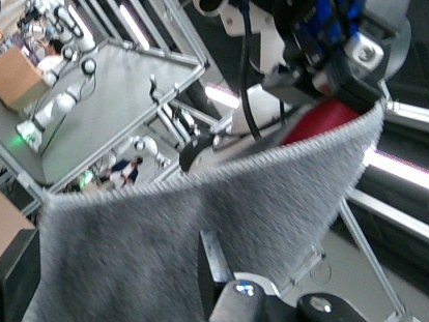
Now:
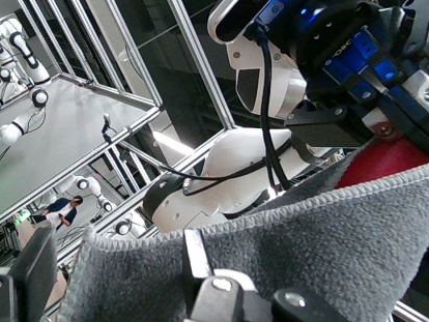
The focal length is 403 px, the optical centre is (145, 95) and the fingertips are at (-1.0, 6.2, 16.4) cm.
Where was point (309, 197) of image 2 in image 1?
[252, 156]
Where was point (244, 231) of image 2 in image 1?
[193, 188]
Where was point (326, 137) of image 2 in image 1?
[290, 98]
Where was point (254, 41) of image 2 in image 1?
[238, 9]
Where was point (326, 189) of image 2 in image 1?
[270, 148]
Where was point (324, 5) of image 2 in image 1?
out of view
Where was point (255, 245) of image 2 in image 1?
[202, 201]
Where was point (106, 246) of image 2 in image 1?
[65, 205]
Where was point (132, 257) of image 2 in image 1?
[90, 213]
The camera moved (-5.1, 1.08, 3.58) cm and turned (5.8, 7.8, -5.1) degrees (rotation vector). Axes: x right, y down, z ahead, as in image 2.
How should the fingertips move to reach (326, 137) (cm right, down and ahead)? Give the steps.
Same point in image 1: (290, 98)
Lens distortion: small
With the camera's turn undone = (290, 98) rotated by (-5.8, -7.8, 5.1) degrees = (229, 148)
Parallax in x = 229 - 326 = -97 px
Pixels from centre = 229 - 145 = 84 px
Depth = (focal length * move right - pixels from centre * move ahead) / parallax = (403 * (-5.1) - 84 * 3.58) / (-97) = (-2055.3 - 300.72) / (-97) = -2356.02 / (-97) = 24.3 cm
Right of the camera = (x - centre x) * depth / focal length = (326 - 145) * 24.3 / 403 = 10.9 cm
Down from the camera = (y - centre y) * depth / focal length = (137 - 95) * 24.3 / 403 = 2.5 cm
From the fingertips = (right, down, depth) - fingertips = (10.9, 2.5, 24.3) - (-1.0, 6.2, 16.4) = (11.9, -3.7, 7.9) cm
Between the fingers? no
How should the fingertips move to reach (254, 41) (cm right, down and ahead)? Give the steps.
Same point in image 1: (238, 9)
Lens distortion: small
With the camera's turn undone = (238, 9) rotated by (-5.8, -7.8, 5.1) degrees = (186, 58)
Parallax in x = 186 - 254 = -68 px
Pixels from centre = 186 - 145 = 41 px
Depth = (focal length * move right - pixels from centre * move ahead) / parallax = (403 * (-5.1) - 41 * 3.58) / (-68) = (-2055.3 - 146.78) / (-68) = -2202.08 / (-68) = 32.4 cm
Right of the camera = (x - centre x) * depth / focal length = (254 - 145) * 32.4 / 403 = 8.8 cm
Down from the camera = (y - centre y) * depth / focal length = (41 - 95) * 32.4 / 403 = -4.3 cm
From the fingertips = (right, down, depth) - fingertips = (8.8, -4.3, 32.4) - (-1.0, 6.2, 16.4) = (9.8, -10.5, 16.0) cm
Between the fingers? no
